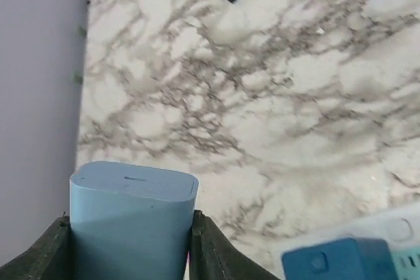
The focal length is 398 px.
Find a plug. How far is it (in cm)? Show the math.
Location: (132, 250)
Opposite edges: (71, 231), (188, 249)
Size in the image = sqrt((188 - 71)^2 + (249 - 231)^2) = 118 px
Real size: about 4.0 cm
Distance = focal length * real size / size in the image = 398 * 4.0 / 118 = 13.5 cm
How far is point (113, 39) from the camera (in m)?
0.694
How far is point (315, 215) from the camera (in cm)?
38.0
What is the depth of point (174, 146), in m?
0.541
